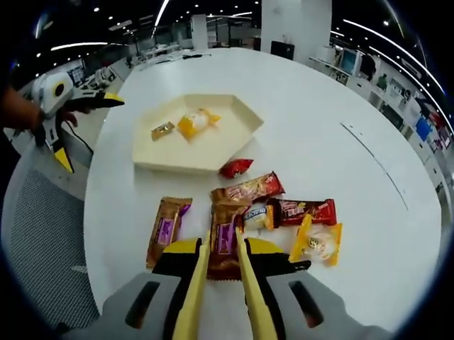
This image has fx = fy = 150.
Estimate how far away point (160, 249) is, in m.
0.123
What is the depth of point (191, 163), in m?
0.204
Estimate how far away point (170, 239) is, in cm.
12.9
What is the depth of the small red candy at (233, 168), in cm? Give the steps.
True span ≈ 4.5 cm
Endpoints: (220, 174), (252, 160)
Span in the image = √((252 - 220)² + (174 - 160)²) = 35 px
Depth = focal length × true span / span in the image = 150 × 4.5 / 35 = 19.3 cm
